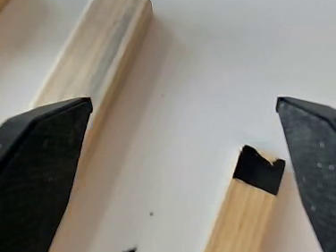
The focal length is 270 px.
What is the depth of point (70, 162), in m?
0.086
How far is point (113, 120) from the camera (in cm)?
16.0
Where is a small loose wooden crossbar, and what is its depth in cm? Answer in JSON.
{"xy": [240, 224], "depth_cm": 13.8}
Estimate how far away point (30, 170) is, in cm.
6.5
